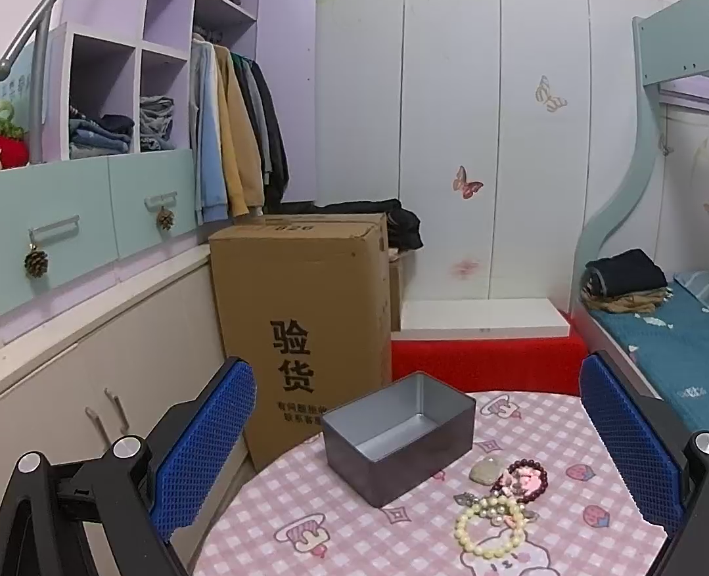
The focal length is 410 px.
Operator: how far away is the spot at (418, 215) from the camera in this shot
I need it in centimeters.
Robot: Approximately 164.4cm.
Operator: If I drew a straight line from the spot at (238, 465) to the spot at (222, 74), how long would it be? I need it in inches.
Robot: Around 49.8in, point to point.
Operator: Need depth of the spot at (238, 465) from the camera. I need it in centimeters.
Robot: The camera is 124.1cm from the spot at (238, 465).
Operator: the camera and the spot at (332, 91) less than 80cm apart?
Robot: No.
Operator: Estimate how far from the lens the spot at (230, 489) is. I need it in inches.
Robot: Approximately 46.3in.
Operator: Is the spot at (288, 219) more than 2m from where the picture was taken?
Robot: No.
